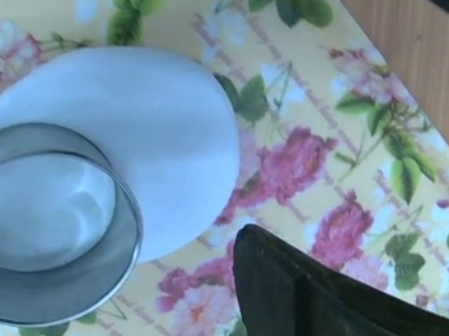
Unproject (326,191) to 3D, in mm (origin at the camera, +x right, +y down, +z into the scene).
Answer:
(44, 11, 269)

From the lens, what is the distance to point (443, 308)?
323 millimetres

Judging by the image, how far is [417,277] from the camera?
1.020 feet

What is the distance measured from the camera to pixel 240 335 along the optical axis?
280mm

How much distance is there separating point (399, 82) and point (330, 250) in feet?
0.276

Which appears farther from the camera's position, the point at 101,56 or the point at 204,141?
the point at 204,141

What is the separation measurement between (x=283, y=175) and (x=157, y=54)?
8.6cm

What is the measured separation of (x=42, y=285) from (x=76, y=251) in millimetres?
19

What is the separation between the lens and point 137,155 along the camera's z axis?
0.704 feet

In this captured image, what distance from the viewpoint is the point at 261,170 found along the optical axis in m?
0.251

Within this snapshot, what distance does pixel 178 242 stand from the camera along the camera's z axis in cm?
24.1

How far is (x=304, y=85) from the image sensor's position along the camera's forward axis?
0.244 meters

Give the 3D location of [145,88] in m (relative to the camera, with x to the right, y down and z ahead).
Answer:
(-0.029, -0.029, 0.203)

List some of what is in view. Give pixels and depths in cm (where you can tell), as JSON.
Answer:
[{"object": "dough", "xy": [180, 133], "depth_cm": 21.6}, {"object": "ring cutter", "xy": [4, 304]}]

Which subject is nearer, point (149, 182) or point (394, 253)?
point (149, 182)

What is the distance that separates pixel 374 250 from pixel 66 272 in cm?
15.3

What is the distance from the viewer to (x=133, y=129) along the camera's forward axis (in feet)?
0.687

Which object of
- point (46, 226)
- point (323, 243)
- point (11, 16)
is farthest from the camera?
point (323, 243)
